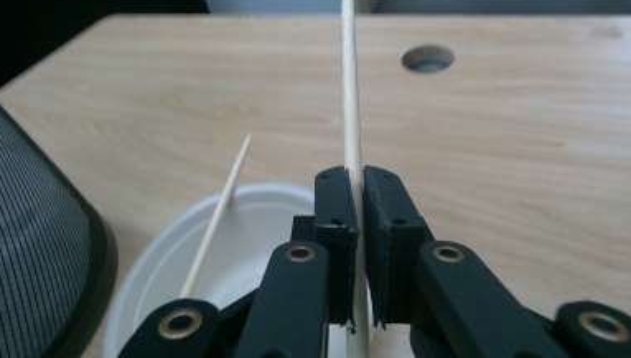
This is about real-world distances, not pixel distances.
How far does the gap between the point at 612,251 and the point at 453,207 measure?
0.282 feet

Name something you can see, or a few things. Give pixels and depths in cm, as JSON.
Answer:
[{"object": "bowl", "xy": [247, 223], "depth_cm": 22.3}]

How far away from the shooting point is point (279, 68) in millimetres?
390

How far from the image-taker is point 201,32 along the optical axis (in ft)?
1.622

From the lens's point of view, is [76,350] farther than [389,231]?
Yes

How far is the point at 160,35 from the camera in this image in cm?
51.8

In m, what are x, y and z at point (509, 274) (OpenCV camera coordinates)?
(0.109, 0.054, 0.198)

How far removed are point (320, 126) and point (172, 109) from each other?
172 millimetres

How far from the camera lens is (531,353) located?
0.047 metres

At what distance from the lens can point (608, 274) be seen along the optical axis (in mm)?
187

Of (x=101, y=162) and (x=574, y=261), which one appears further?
(x=101, y=162)

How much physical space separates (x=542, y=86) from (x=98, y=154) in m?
0.411

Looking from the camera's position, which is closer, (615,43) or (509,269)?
(509,269)

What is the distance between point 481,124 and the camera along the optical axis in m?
0.274

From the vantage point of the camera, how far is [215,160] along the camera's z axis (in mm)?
312

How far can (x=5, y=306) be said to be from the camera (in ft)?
0.637

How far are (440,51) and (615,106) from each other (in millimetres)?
152

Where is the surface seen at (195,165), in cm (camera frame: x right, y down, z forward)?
(-10.4, -1.2, 31.4)
